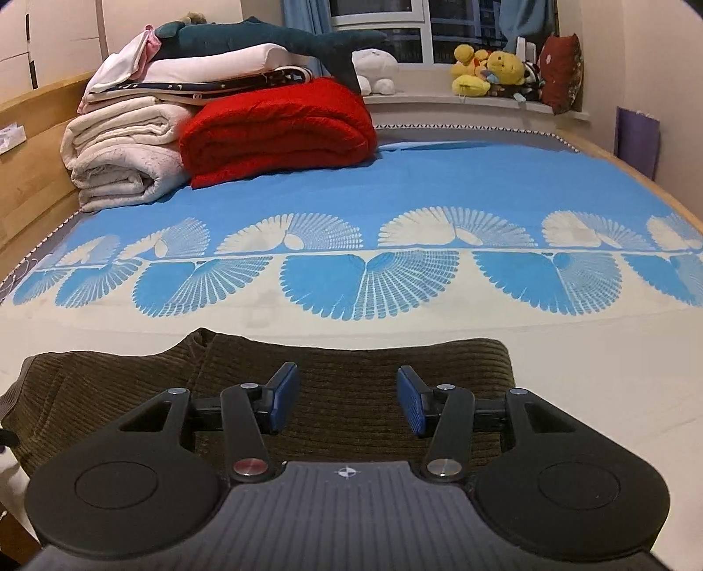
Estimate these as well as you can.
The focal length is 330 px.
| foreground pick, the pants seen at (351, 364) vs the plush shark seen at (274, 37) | pants |
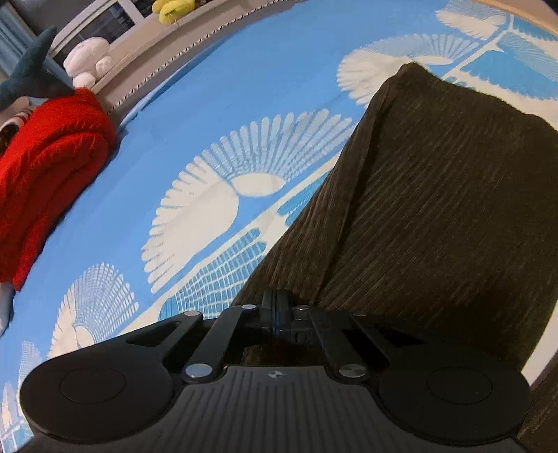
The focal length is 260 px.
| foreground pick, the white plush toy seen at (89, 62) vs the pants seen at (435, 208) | pants |
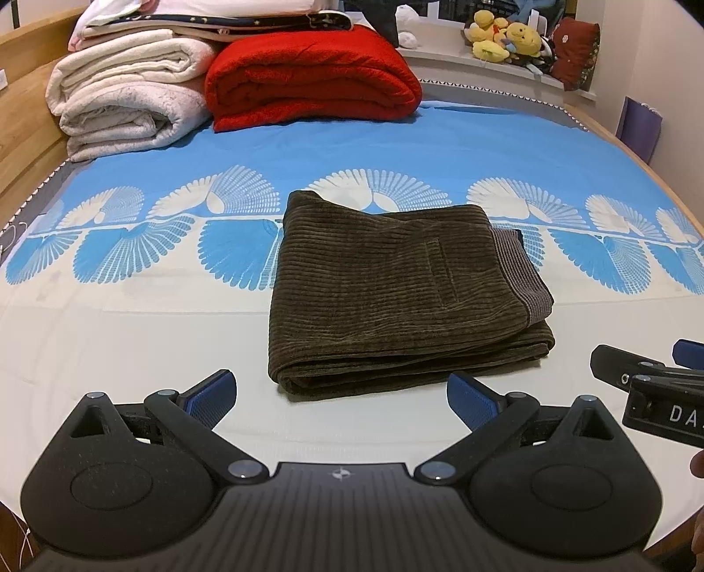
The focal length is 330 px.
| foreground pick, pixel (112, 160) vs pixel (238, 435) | pixel (238, 435) |
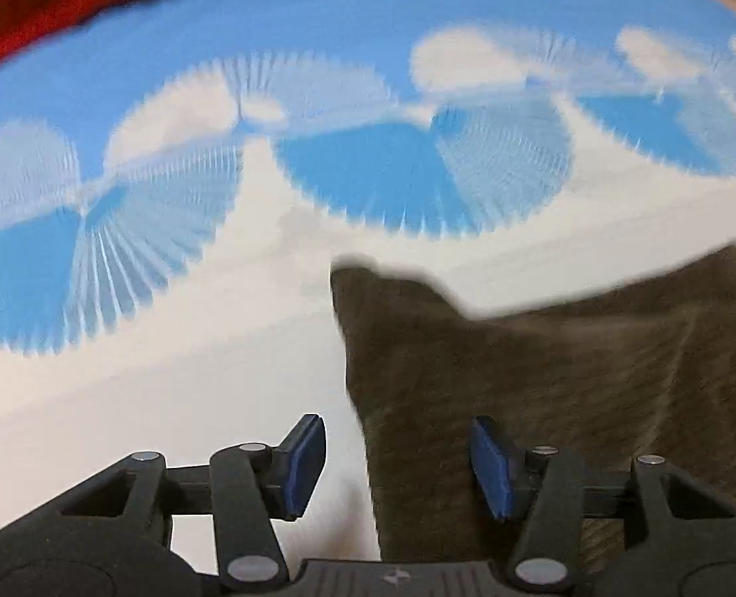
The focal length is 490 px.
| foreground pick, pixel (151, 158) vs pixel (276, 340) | pixel (276, 340) |
